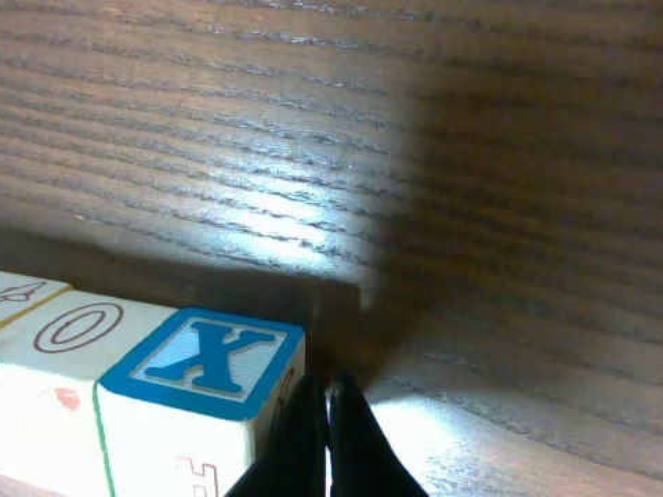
(1) Estimate, in the real 3D scene, the distance from the point at [535, 221] to the point at [184, 418].
Solution: 67 millimeters
(2) How far back from the lens is the point at [14, 187]?
Solution: 102 millimeters
(3) How far is the point at [155, 235] from where the picture was taken?
Solution: 97 millimeters
(4) Tell me the distance between the camera and the point at [318, 54].
Solution: 76 millimeters
(5) Is the point at [648, 449] at less than 40 millimeters from the camera?
Solution: no
(6) I'm trying to figure out if the point at [452, 439] or the point at [184, 418] is closer to the camera. Which?
Solution: the point at [184, 418]
(7) How far off is the point at [535, 221] from whoever took this picture?
Solution: 77 millimeters
(8) how far away is the point at [648, 449] from the point at [452, 439]
Solution: 36 millimeters
